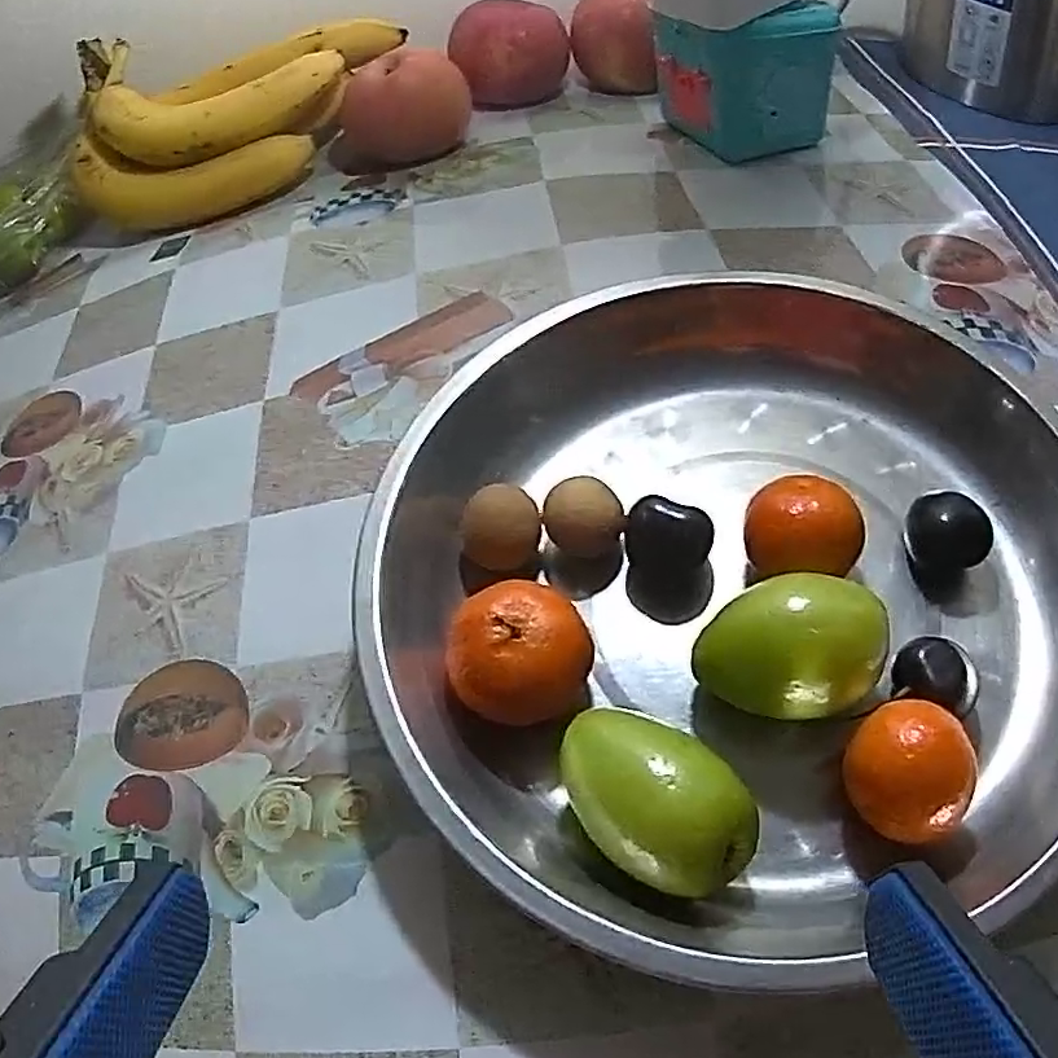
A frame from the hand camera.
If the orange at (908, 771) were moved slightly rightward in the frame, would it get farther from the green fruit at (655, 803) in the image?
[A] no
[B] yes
[B]
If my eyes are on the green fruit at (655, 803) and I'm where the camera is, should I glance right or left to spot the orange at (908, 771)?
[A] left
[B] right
[B]
